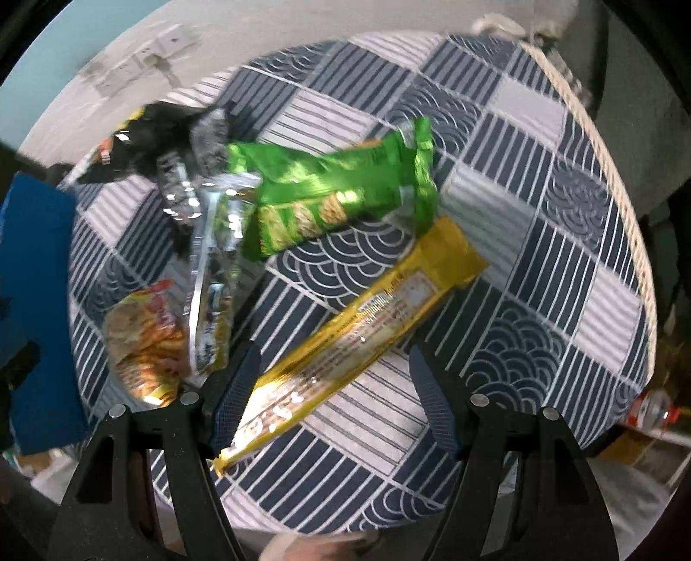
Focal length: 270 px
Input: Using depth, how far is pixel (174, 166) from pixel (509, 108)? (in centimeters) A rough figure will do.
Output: Roughly 29 centimetres in a straight line.
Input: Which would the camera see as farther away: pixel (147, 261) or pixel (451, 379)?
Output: Pixel (147, 261) is more distant.
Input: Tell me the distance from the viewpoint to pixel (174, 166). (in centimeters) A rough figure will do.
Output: About 16 centimetres.
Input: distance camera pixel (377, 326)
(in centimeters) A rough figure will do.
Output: About 13 centimetres.
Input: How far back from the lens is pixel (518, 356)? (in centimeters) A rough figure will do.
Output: Its depth is about 14 centimetres.
